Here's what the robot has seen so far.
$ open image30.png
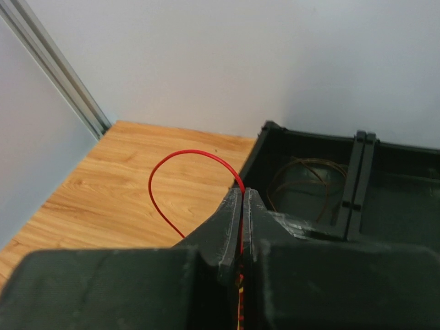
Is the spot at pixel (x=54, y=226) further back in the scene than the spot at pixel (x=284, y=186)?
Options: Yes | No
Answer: Yes
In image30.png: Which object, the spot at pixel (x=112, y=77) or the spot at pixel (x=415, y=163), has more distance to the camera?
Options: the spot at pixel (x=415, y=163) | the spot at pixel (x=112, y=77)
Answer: the spot at pixel (x=112, y=77)
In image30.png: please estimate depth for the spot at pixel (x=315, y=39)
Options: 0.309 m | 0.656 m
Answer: 0.309 m
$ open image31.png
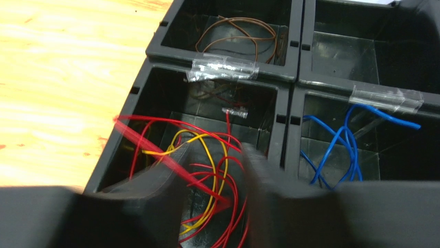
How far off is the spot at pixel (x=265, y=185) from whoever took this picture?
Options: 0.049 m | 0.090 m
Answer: 0.090 m
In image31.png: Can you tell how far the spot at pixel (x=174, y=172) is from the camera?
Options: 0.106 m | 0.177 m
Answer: 0.106 m
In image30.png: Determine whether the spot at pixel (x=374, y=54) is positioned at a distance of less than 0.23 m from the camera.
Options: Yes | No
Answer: No
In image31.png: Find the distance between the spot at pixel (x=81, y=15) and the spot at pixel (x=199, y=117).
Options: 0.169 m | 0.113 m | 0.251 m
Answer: 0.251 m
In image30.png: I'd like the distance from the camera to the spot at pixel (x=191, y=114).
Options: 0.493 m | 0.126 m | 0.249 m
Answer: 0.493 m
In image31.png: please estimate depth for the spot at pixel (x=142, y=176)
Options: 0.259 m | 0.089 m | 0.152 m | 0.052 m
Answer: 0.089 m
